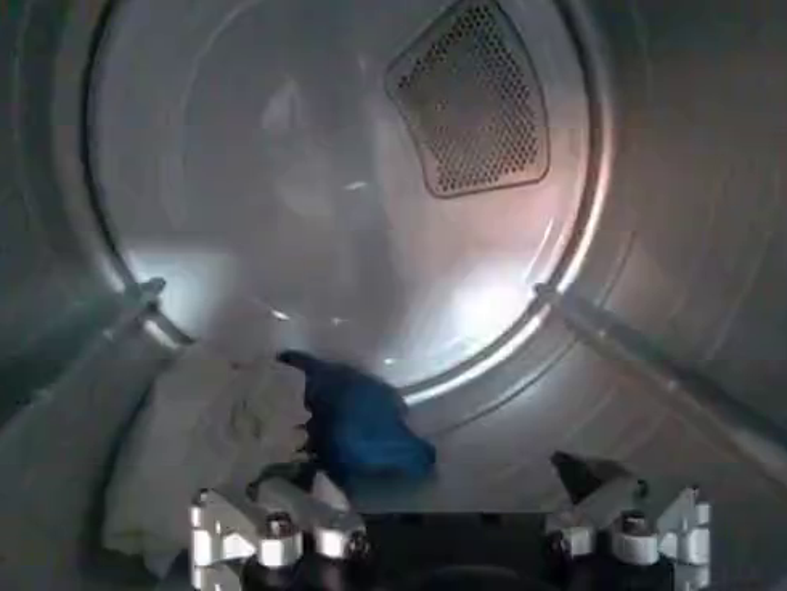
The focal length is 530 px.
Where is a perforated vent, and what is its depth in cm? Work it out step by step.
Position in the image: (471, 95)
Endpoints: (409, 128), (536, 75)
Apparent span = √((536 - 409)² + (128 - 75)²) = 138 px
Physical span ≈ 1.4 cm
Depth = focal length × physical span / apparent span = 530 × 1.4 / 138 = 5.4 cm
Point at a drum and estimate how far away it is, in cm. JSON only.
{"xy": [729, 241], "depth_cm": 4.3}
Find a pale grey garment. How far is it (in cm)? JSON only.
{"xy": [191, 442], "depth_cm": 4.2}
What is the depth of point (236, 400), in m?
0.050
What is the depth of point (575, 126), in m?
0.056
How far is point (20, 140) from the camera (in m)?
0.043
